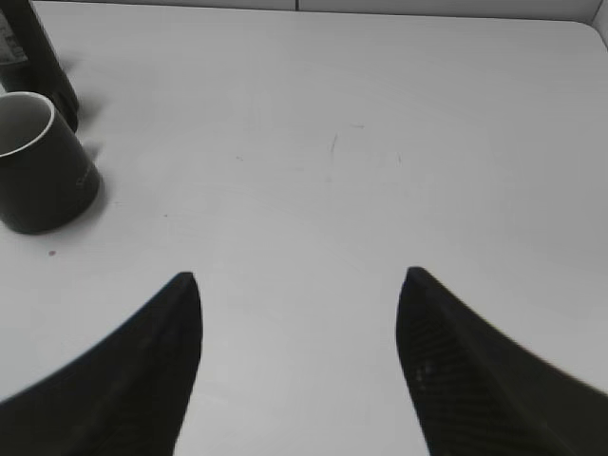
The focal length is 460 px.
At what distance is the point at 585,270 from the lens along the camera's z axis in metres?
0.373

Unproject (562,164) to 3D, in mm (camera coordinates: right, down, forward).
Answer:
(244, -44, 446)

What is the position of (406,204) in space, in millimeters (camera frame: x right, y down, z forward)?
(90, -5, 421)

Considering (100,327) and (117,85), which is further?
(117,85)

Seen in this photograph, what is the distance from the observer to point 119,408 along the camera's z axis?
6.8cm

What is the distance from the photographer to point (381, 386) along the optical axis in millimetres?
321

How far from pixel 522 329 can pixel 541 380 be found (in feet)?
0.996

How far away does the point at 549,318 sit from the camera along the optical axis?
1.144 feet

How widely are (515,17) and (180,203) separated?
0.499 meters

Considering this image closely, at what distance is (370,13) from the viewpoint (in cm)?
63.0

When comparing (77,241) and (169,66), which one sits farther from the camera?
(169,66)

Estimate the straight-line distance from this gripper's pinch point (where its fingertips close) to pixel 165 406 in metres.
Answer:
0.041

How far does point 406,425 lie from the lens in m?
0.305

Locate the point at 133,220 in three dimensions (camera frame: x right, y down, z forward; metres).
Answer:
(-0.154, 0.009, 0.418)

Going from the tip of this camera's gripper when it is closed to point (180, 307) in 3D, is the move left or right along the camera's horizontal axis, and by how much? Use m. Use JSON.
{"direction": "left", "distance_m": 0.026}

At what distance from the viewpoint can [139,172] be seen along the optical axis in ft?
1.497

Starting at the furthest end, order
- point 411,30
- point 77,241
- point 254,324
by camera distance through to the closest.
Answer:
point 411,30
point 77,241
point 254,324

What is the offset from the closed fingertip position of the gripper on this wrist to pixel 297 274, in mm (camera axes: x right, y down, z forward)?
(-6, 26, 258)

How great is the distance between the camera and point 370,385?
32.2 centimetres

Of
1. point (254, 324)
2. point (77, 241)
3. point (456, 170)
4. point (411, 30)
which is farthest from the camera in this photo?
point (411, 30)

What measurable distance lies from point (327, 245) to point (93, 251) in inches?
7.82

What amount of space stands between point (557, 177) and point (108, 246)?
1.339 ft

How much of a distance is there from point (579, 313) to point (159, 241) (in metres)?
0.339

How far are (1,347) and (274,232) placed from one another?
22.2cm

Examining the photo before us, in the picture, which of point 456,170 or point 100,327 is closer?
point 100,327

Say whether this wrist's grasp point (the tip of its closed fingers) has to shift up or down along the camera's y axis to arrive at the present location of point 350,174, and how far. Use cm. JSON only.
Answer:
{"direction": "up", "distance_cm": 6.0}

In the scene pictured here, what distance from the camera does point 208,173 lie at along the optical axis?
17.82 inches
